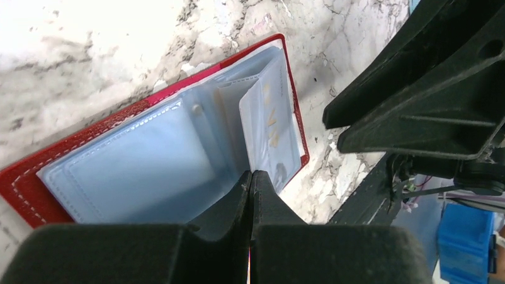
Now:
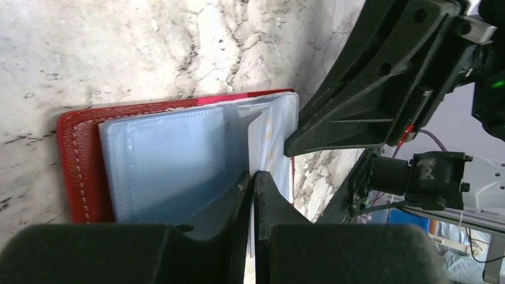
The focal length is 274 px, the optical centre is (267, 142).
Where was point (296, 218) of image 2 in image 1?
on the gripper
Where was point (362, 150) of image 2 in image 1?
hidden
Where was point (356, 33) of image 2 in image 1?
moved
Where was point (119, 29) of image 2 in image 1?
out of view
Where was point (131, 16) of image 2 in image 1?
out of view
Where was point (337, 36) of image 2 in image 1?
[361, 1]
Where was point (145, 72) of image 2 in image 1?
[143, 18]
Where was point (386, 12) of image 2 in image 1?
moved
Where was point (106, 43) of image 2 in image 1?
out of view
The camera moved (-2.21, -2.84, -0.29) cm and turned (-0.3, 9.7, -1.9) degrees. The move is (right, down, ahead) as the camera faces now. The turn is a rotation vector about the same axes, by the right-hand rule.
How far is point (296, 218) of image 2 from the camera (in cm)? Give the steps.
Match in image 1: it moves with the camera, so can't triangulate
Depth by eye ~ 8.2 cm
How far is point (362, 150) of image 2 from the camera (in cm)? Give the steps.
Match in image 1: hidden, so can't triangulate
Depth by eye ~ 45.3 cm
